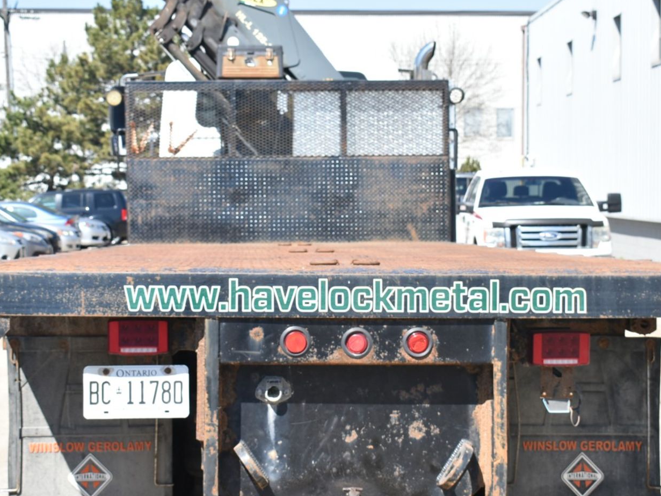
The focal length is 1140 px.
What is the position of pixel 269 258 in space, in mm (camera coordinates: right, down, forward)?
(-285, 48, 5326)

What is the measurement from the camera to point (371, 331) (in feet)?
13.9

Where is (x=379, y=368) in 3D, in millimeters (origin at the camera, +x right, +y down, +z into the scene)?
(191, 466, 4409)

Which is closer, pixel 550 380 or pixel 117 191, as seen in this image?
pixel 550 380

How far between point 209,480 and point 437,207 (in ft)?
12.7

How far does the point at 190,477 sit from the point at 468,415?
50.3 inches

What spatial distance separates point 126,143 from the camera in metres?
7.96

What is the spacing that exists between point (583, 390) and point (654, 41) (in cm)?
2278

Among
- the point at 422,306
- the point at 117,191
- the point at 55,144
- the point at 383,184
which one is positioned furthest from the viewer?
the point at 55,144

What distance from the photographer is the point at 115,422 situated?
472cm

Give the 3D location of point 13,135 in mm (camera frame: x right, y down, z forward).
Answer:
(-12103, -4286, 43884)

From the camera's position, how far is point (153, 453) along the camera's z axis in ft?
15.5

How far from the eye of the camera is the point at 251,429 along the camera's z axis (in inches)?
173

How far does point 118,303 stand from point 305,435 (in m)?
0.89

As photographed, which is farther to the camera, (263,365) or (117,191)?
(117,191)

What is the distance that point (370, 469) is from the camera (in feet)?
14.6

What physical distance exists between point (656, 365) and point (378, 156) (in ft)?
11.3

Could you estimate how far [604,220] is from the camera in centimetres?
1864

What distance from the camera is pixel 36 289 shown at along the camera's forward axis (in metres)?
4.17

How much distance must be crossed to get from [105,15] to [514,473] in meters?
41.2

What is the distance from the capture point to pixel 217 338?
422 centimetres

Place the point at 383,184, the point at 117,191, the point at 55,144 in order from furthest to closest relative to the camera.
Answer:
the point at 55,144, the point at 117,191, the point at 383,184

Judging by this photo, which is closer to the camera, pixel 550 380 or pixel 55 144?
pixel 550 380
